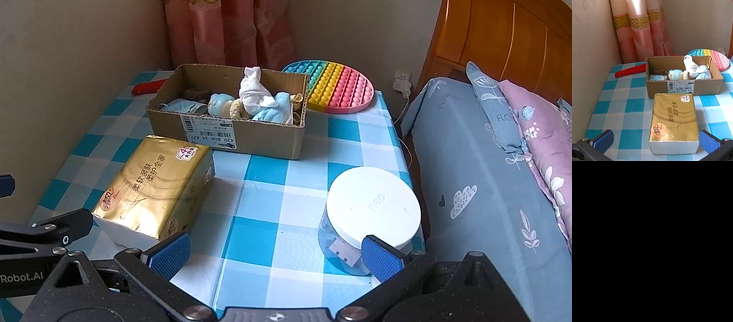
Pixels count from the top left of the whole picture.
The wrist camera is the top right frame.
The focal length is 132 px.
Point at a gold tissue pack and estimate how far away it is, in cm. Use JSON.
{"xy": [673, 122], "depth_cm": 25.0}
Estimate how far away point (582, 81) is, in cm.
32.9
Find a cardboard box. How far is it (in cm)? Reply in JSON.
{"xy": [684, 87], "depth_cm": 35.8}
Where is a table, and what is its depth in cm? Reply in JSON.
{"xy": [615, 94], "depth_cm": 42.7}
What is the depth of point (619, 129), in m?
0.324
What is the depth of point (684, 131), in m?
0.235
